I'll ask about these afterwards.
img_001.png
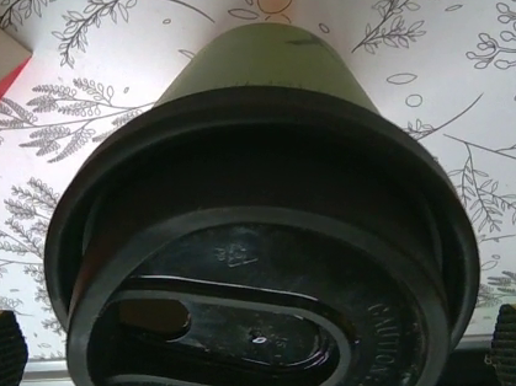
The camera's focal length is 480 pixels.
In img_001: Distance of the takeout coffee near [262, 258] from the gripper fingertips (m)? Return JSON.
{"value_m": 0.021}
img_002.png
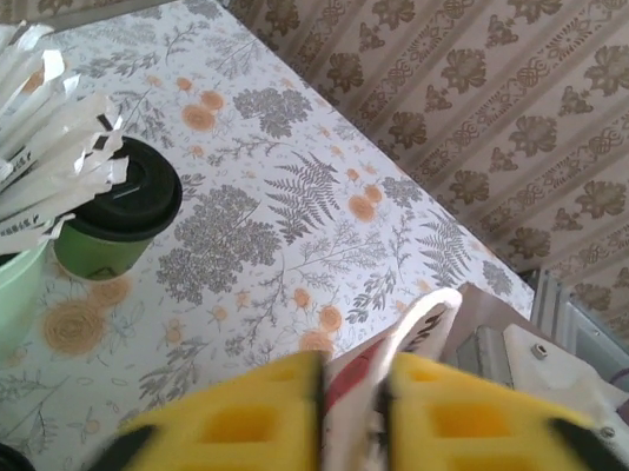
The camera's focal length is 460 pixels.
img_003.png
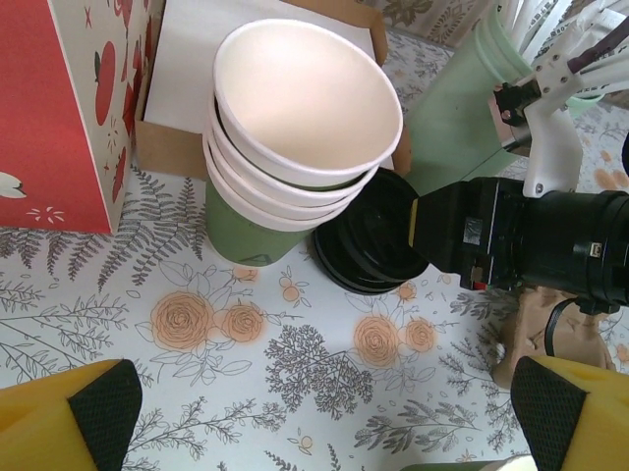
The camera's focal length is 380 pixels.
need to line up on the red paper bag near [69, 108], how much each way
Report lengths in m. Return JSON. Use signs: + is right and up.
{"right_m": -0.106, "up_m": 0.051}
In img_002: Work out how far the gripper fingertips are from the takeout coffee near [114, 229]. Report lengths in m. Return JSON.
{"value_m": 0.266}
